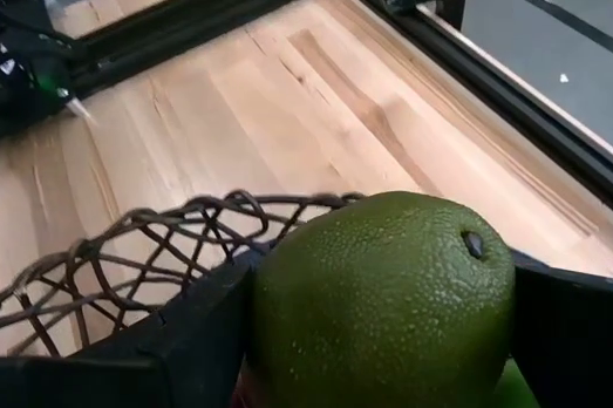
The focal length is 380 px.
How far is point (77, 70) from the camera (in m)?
0.375
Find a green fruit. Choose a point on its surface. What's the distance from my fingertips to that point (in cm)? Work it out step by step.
Where the fingertips would meet: pixel (369, 277), depth ≈ 10.9 cm
Green fruit: pixel (385, 283), depth ≈ 7.8 cm
Forward = object depth − fingertip depth = 7.8 − 10.9 = -3.1 cm
Right of the fingertips ≈ 0.0 cm
Down from the fingertips ≈ -0.4 cm
Distance = √(forward² + right² + down²) = √((-3.1)² + 0.0² + (-0.4)²) = 3.1 cm
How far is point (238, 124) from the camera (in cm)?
33.8
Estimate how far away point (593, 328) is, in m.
0.067
